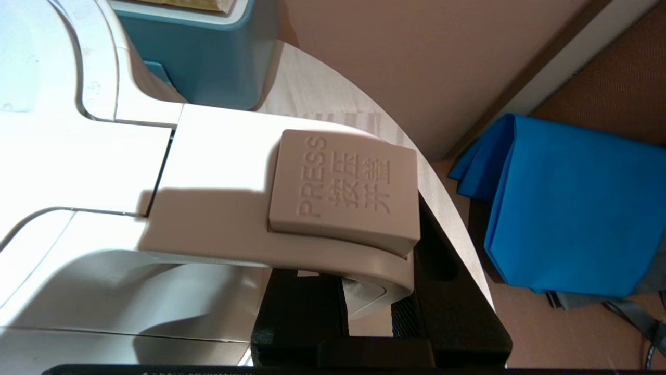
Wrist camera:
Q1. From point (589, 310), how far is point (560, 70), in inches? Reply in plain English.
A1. Taking depth into account, point (589, 310) and point (560, 70) are 14.7 inches apart.

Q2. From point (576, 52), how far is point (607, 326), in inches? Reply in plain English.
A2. Taking depth into account, point (576, 52) and point (607, 326) are 16.3 inches apart.

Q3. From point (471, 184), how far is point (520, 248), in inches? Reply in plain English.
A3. Taking depth into account, point (471, 184) and point (520, 248) are 5.2 inches apart.

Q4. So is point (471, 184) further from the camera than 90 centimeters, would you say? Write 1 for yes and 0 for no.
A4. 0

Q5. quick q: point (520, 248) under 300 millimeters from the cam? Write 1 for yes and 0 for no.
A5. 0

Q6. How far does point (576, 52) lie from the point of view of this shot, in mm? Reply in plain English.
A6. Relative to the camera, point (576, 52) sits at a depth of 423 millimeters.

